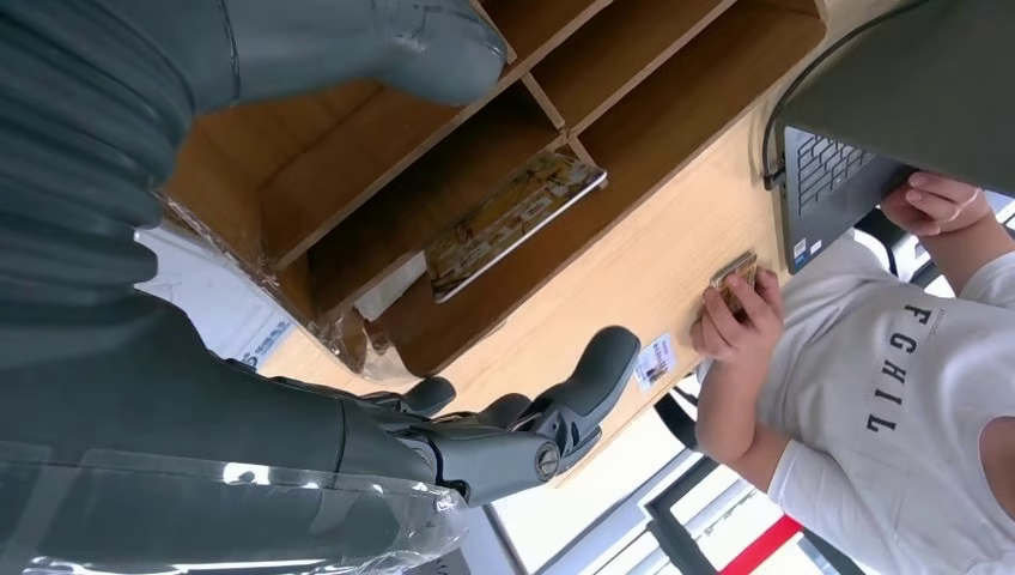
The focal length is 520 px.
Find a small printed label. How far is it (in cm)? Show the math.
Location: (657, 358)
Opposite edges: (635, 378), (672, 347)
Size in pixels = √((672 - 635)² + (378 - 347)²) = 48 px
True size ≈ 5.4 cm
Distance from the camera = focal length · true size / size in pixels = 520 · 5.4 / 48 = 58.5 cm
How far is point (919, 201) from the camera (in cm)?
55.8
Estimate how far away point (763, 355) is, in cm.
56.6
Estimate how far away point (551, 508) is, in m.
2.78
